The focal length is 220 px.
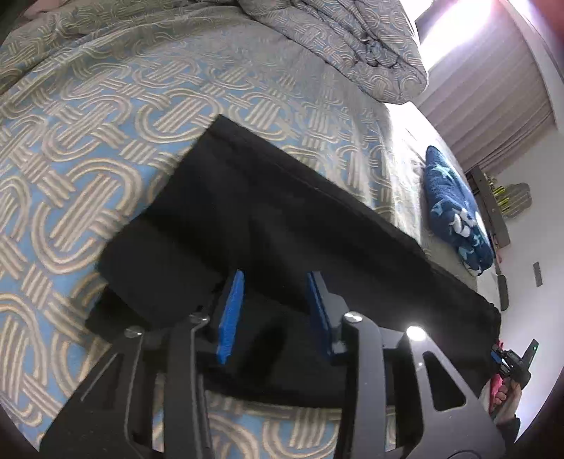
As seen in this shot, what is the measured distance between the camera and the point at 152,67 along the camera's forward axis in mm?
159

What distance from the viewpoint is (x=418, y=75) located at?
0.36 meters

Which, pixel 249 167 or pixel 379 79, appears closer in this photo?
pixel 249 167

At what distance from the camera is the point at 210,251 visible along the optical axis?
0.386ft

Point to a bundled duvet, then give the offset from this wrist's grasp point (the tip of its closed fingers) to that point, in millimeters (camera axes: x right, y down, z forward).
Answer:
[353,46], offset (203, -490, 253)

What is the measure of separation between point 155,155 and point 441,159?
1.608 feet

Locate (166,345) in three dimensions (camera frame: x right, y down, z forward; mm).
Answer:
(-37, 42, 61)

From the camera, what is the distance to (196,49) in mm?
209

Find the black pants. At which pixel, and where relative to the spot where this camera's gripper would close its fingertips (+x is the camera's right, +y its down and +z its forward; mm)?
[282,226], offset (6, -35, 10)

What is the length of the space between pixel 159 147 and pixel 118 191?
0.04m

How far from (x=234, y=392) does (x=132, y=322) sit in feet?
0.21

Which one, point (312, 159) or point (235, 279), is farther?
point (312, 159)

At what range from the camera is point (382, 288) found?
0.16m

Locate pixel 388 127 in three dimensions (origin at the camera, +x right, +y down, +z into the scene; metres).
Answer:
(0.247, -0.209, 0.384)

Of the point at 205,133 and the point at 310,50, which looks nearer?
the point at 205,133

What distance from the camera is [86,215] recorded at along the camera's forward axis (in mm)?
87

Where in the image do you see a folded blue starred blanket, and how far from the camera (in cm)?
[454,212], 24.4 cm

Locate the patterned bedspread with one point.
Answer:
[88, 116]

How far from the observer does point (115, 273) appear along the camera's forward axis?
85 millimetres

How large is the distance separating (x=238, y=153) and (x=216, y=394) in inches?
5.90

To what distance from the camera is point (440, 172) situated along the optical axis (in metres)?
0.31
